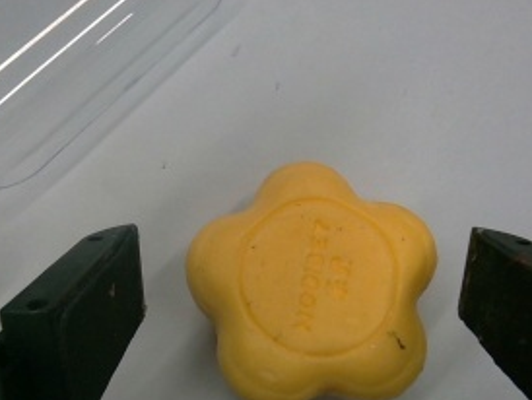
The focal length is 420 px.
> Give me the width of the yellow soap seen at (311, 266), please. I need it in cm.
Something like 6 cm.
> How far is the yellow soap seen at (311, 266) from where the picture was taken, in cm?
It's roughly 10 cm from the lens.
